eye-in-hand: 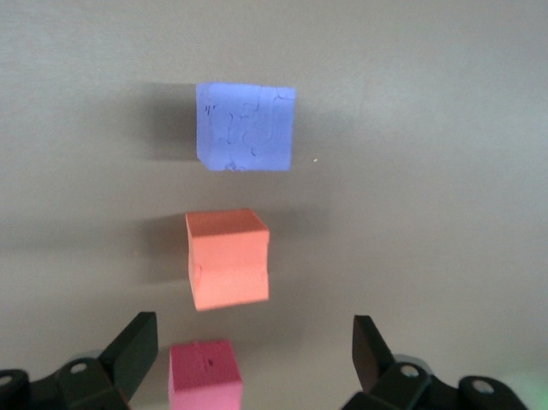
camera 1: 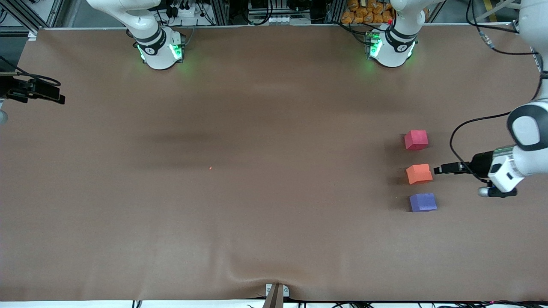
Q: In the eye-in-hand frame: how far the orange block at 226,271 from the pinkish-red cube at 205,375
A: 113mm or so.
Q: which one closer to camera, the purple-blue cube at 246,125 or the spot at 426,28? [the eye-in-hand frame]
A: The purple-blue cube at 246,125 is closer.
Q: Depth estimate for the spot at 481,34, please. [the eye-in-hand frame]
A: 343mm.
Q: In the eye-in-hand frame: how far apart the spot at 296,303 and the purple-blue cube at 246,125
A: My estimate is 214mm.
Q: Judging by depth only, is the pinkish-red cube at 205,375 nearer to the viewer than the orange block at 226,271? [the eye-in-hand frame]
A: no
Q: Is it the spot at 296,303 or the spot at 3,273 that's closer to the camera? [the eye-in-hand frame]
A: The spot at 3,273.
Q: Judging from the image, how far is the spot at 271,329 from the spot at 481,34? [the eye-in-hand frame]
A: Straight line: 384mm.
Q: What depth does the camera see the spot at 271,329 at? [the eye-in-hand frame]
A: Approximately 362mm.
